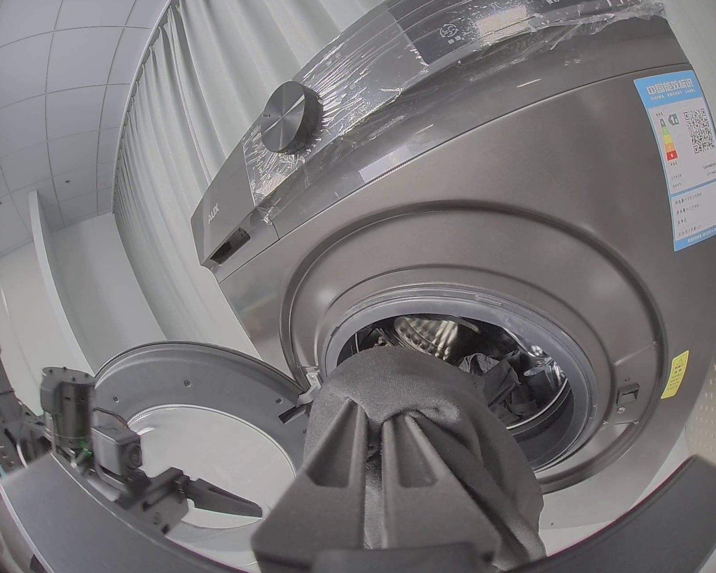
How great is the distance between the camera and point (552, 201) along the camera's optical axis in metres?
0.108

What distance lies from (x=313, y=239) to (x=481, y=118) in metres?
0.165

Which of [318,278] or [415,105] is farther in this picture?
[318,278]

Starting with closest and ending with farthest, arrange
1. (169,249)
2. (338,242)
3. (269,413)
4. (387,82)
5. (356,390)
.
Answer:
1. (356,390)
2. (387,82)
3. (338,242)
4. (269,413)
5. (169,249)

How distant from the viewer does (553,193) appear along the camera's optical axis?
105 millimetres

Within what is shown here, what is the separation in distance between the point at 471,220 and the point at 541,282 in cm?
6.9

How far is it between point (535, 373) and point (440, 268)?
0.386 meters

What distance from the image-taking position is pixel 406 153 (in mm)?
137

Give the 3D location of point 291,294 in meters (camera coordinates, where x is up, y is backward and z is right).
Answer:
(-0.009, -0.272, -0.079)

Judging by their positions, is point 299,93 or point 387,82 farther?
point 299,93

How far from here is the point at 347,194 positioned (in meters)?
0.173

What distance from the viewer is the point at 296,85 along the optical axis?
0.142m

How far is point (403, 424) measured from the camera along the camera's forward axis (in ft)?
0.245

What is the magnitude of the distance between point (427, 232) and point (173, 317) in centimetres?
297.0

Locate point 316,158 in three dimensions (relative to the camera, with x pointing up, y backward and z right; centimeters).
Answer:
(9.9, -16.5, -3.3)

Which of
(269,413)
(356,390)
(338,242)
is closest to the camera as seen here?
(356,390)

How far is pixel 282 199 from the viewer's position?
0.668 ft

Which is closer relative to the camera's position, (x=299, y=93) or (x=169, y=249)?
(x=299, y=93)

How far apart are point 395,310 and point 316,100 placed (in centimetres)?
18.6

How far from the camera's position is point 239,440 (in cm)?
28.3

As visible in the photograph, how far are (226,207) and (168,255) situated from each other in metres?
2.064

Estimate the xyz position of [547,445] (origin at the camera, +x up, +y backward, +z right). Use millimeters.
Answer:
(-202, -201, 230)

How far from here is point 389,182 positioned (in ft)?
0.503
